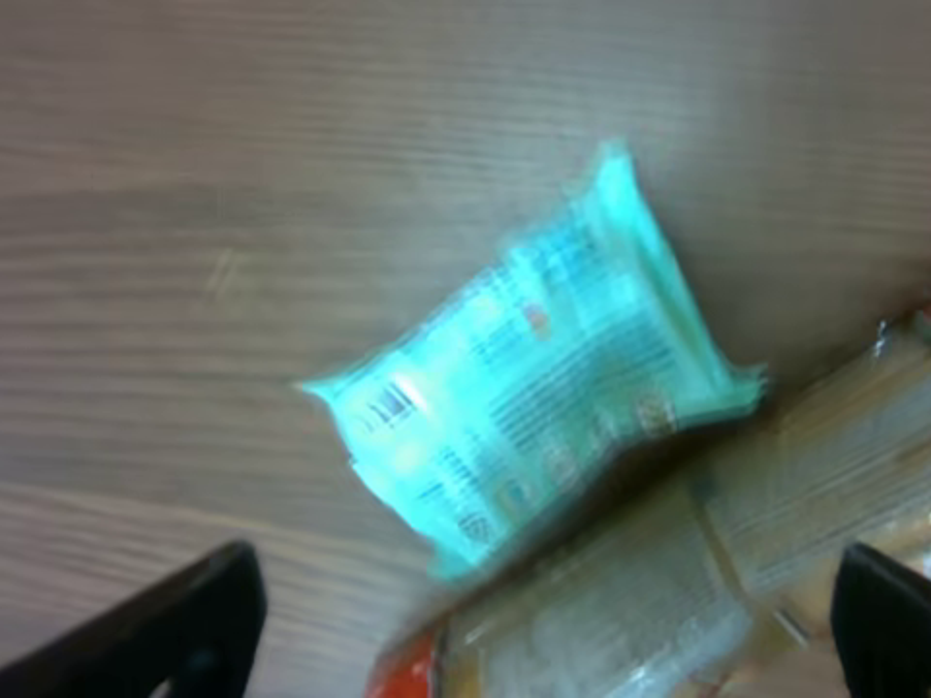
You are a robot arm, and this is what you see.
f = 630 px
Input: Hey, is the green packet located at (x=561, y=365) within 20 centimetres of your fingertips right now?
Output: yes
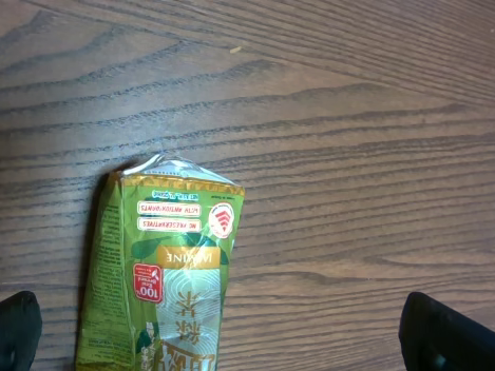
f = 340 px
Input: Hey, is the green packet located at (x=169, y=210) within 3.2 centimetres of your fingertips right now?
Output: no
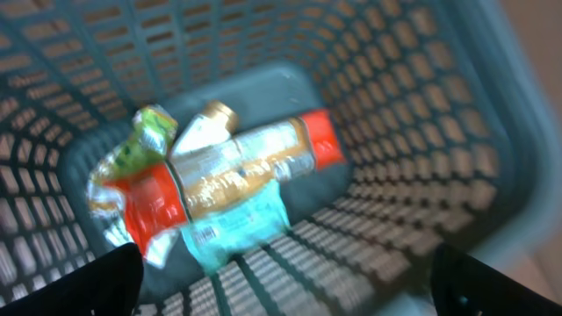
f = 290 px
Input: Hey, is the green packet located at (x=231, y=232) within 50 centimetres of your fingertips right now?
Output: yes
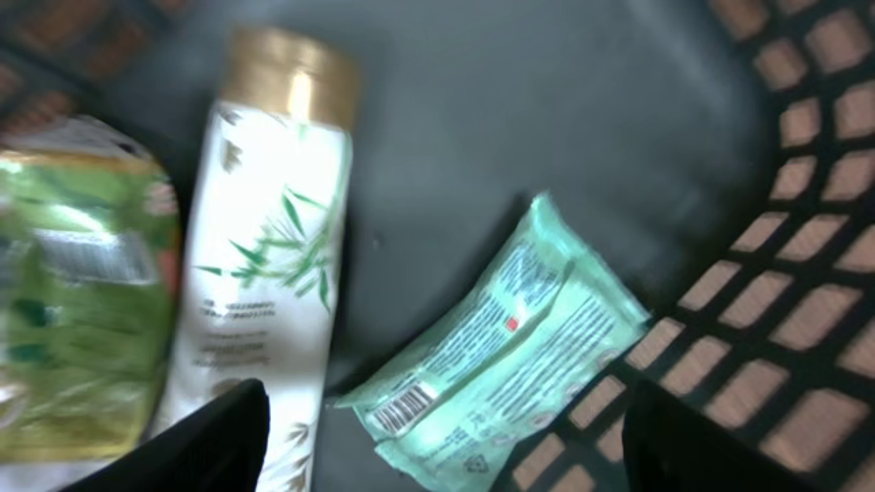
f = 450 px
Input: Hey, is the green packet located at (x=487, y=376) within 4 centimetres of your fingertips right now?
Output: no
